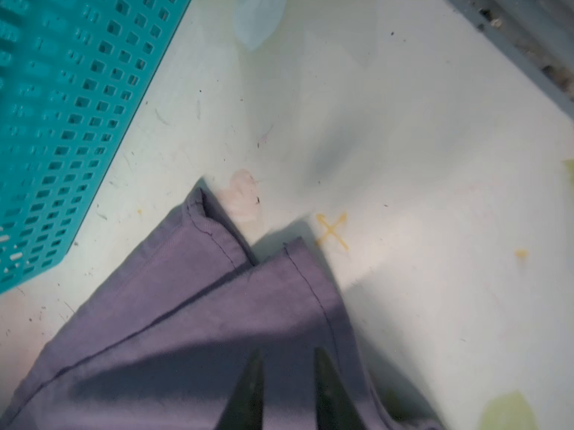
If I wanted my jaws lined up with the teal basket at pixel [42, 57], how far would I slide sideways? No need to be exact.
From here, 12 centimetres to the left.

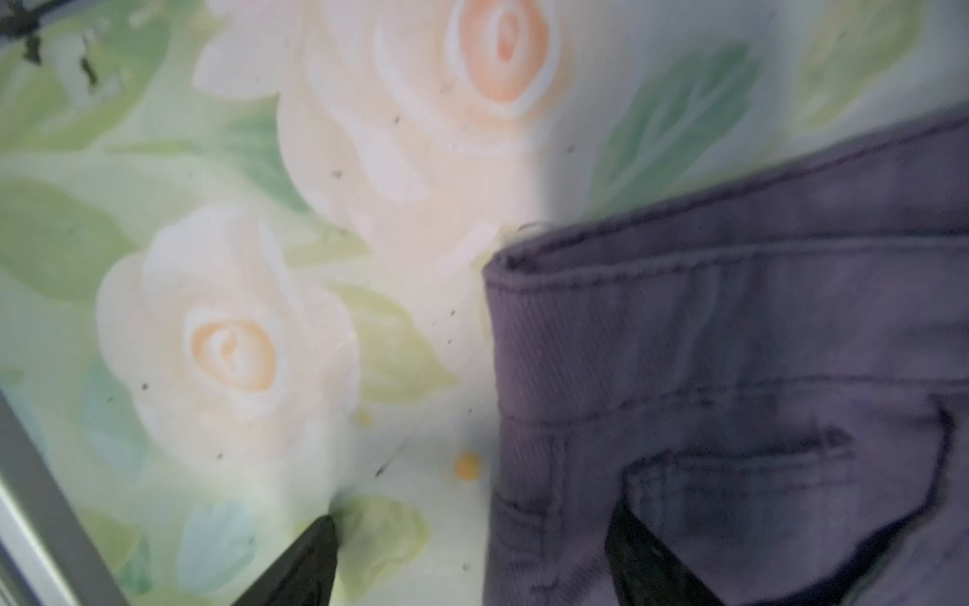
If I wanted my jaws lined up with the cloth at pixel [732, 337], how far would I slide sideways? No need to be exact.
From here, 6 centimetres to the right.

